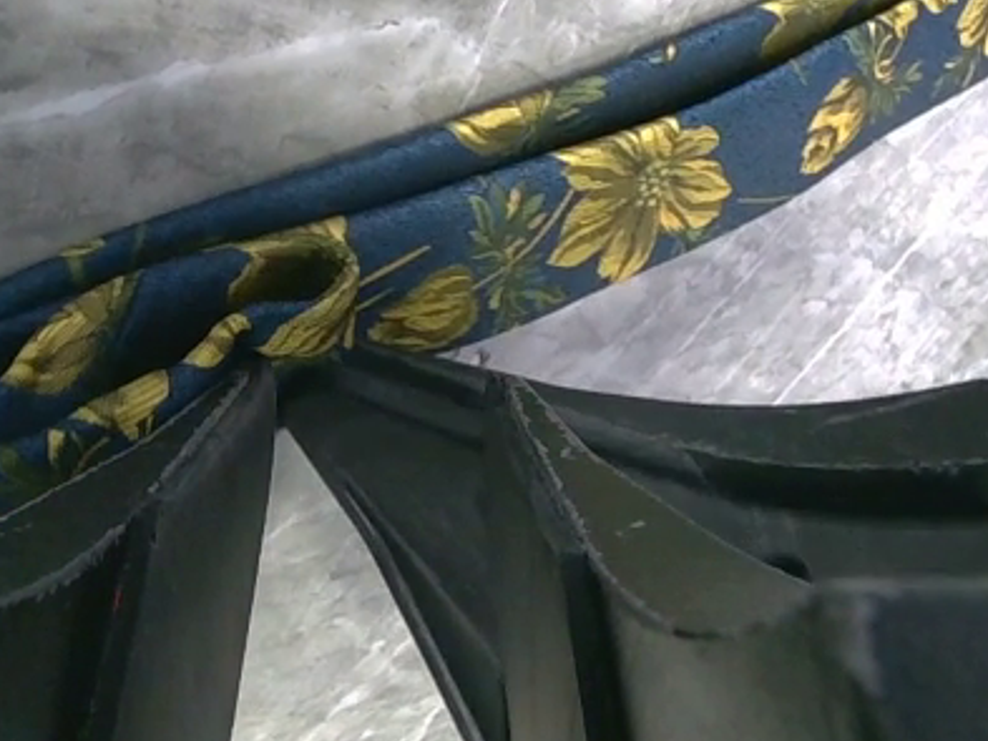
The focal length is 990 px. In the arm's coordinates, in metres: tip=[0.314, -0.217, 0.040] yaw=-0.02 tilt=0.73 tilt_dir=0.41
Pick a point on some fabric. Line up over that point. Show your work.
Fabric: at (438, 239)
Where the gripper would land: (338, 354)
Gap right in the picture ≈ 0.025 m
Gap up in the picture ≈ 0.008 m
Picture right, in the arm's axes = (cos(yaw), sin(yaw)) = (cos(-0.02), sin(-0.02)) = (1.000, -0.020)
Picture up, in the arm's axes = (-sin(yaw), cos(yaw)) = (0.020, 1.000)
Move = gap right × picture right + gap up × picture up = 0.025 × (1.000, -0.020) + 0.008 × (0.020, 1.000) = (0.025, 0.007) m
Goal = tip + move = (0.314, -0.217) + (0.025, 0.007) = (0.339, -0.210) m
Distance to move = √(0.025² + 0.007²) = 0.026 m
Lined up already (within 0.02 m)? 0.026 ≥ 0.02, so no
